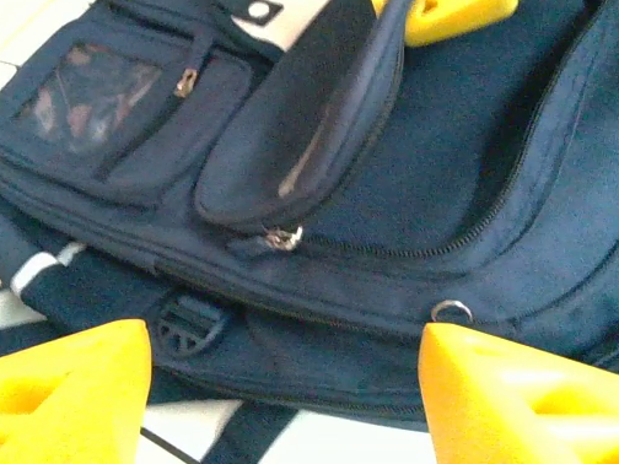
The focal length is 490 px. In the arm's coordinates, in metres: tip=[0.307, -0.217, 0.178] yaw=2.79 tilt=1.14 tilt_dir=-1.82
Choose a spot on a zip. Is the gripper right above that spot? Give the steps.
Zip: pixel (310, 242)
Spot straight below the gripper: (337, 434)
Offset right in the picture ≈ -0.007 m
Offset up in the picture ≈ 0.073 m
Picture right, in the arm's axes = (cos(yaw), sin(yaw)) = (cos(2.79), sin(2.79)) = (-0.939, 0.344)
Picture up, in the arm's axes = (-sin(yaw), cos(yaw)) = (-0.344, -0.939)
Move = offset right · picture right + offset up · picture up = -0.007 · (-0.939, 0.344) + 0.073 · (-0.344, -0.939) = (-0.019, -0.071) m
Goal = tip + move = (0.307, -0.217) + (-0.019, -0.071) = (0.288, -0.288) m
Distance to move = √((-0.019)² + (-0.071)²) = 0.073 m
Lined up (within 0.02 m)? 0.073 ≥ 0.02, so no
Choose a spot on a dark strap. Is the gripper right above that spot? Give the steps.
Dark strap: pixel (256, 426)
Spot straight below the gripper: (337, 434)
Offset right in the picture ≈ -0.048 m
Offset up in the picture ≈ 0.017 m
Picture right, in the arm's axes = (cos(yaw), sin(yaw)) = (cos(2.79), sin(2.79)) = (-0.939, 0.344)
Picture up, in the arm's axes = (-sin(yaw), cos(yaw)) = (-0.344, -0.939)
Move = offset right · picture right + offset up · picture up = -0.048 · (-0.939, 0.344) + 0.017 · (-0.344, -0.939) = (0.039, -0.032) m
Goal = tip + move = (0.307, -0.217) + (0.039, -0.032) = (0.346, -0.249) m
Distance to move = √(0.039² + (-0.032)²) = 0.050 m
Lined up (within 0.02 m)? 0.050 ≥ 0.02, so no
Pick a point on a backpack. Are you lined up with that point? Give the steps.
Backpack: pixel (225, 160)
Spot straight below the gripper: (337, 434)
Offset right in the picture ≈ -0.049 m
Offset up in the picture ≈ 0.129 m
Picture right, in the arm's axes = (cos(yaw), sin(yaw)) = (cos(2.79), sin(2.79)) = (-0.939, 0.344)
Picture up, in the arm's axes = (-sin(yaw), cos(yaw)) = (-0.344, -0.939)
Move = offset right · picture right + offset up · picture up = -0.049 · (-0.939, 0.344) + 0.129 · (-0.344, -0.939) = (0.002, -0.138) m
Goal = tip + move = (0.307, -0.217) + (0.002, -0.138) = (0.309, -0.355) m
Distance to move = √(0.002² + (-0.138)²) = 0.138 m
Lined up (within 0.02 m)? 0.138 ≥ 0.02, so no
